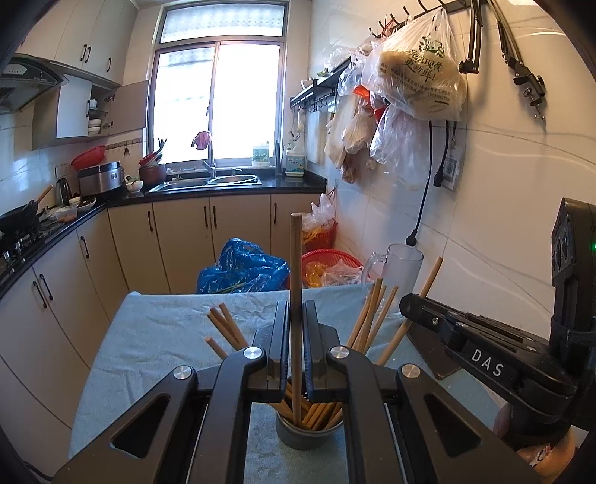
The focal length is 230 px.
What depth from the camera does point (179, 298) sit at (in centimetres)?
47.4

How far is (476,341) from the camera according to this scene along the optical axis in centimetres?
7.2

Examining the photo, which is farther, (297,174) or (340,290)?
(297,174)

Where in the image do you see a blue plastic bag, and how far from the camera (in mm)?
(242, 268), 839 mm

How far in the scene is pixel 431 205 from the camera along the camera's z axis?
57.1 centimetres

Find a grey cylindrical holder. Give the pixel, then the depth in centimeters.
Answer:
(309, 438), 17.9 centimeters

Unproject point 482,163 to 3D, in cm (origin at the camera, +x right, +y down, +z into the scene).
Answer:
(43.7, -19.9, 37.7)

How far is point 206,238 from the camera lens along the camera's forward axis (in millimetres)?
1335

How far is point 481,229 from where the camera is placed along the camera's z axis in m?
0.408

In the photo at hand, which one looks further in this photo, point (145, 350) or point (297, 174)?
point (297, 174)

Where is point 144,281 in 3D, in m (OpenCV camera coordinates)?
(-1.075, 0.237, 1.352)

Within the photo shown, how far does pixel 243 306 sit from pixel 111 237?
1.305m

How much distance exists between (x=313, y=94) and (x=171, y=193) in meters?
1.037

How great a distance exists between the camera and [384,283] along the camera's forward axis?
45.4 cm

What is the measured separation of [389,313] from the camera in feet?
1.530

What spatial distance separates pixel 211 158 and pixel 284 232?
0.857 meters

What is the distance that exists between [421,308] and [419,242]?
579 millimetres

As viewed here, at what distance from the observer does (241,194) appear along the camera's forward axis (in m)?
1.291

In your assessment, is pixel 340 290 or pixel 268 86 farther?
pixel 268 86
